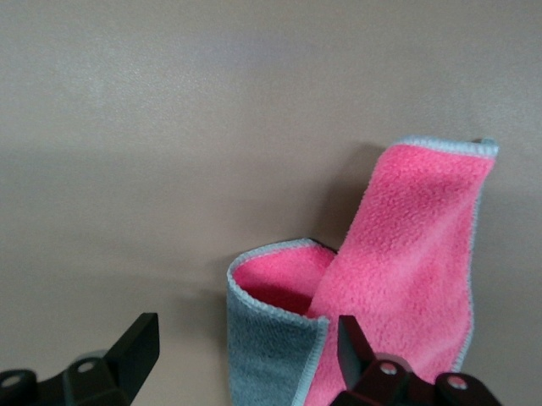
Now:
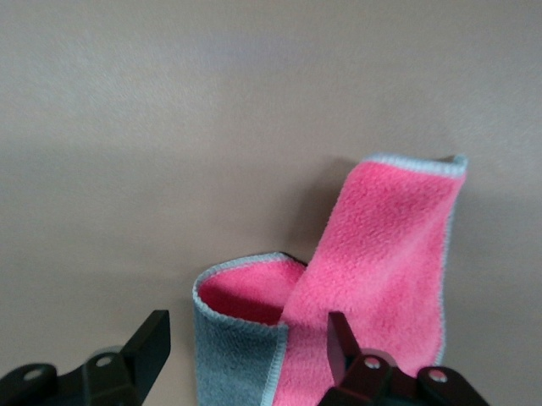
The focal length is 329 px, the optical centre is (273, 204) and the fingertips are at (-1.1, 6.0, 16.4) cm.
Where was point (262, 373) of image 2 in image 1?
[299, 363]
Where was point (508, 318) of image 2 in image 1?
[536, 301]
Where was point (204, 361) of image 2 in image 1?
[241, 349]
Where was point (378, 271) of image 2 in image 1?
[412, 253]
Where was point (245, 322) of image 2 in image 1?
[284, 312]
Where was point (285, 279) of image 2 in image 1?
[315, 265]
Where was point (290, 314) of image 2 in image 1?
[322, 299]
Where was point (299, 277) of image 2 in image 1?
[330, 262]
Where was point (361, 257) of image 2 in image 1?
[395, 239]
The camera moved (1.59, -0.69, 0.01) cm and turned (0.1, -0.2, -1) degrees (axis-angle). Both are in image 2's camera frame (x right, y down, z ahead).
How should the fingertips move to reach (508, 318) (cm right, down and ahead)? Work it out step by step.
In image 1: (536, 301)
Lens distortion: small
Without the rotation = (536, 301) rotated by (-0.1, 0.2, 1) degrees = (536, 306)
Shift in x = 536 - 508 = 28 px
Pixels from centre = 536 - 273 = 263 px
Depth = (focal length × move right - pixels from centre × move ahead) / shift = (329 × 1.59 - 263 × 0.01) / 28 = (523.11 - 2.63) / 28 = 520.48 / 28 = 18.6 cm
Right of the camera ≈ 13.5 cm
Down from the camera ≈ 6.6 cm
Offset = (right, down, depth) - fingertips = (13.5, 6.6, 18.6) - (-1.1, 6.0, 16.4) = (14.6, 0.6, 2.2) cm
If I closed now, would that point be between the fingertips? no
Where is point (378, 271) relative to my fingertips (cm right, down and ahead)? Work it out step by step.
In image 1: (412, 253)
Lens distortion: small
Without the rotation = (412, 253) rotated by (-0.1, 0.2, 1) degrees = (413, 256)
Shift in x = 413 - 378 = 35 px
Pixels from centre = 413 - 273 = 140 px
Depth = (focal length × move right - pixels from centre × move ahead) / shift = (329 × 1.59 - 140 × 0.01) / 35 = (523.11 - 1.4) / 35 = 521.71 / 35 = 14.9 cm
Right of the camera = (x - centre x) × depth / focal length = (378 - 273) × 14.9 / 329 = 4.8 cm
Down from the camera = (y - centre y) × depth / focal length = (271 - 204) × 14.9 / 329 = 3.0 cm
Offset = (right, down, depth) - fingertips = (4.8, 3.0, 14.9) - (-1.1, 6.0, 16.4) = (5.9, -3.0, -1.5) cm
If I closed now, would that point be between the fingertips? no
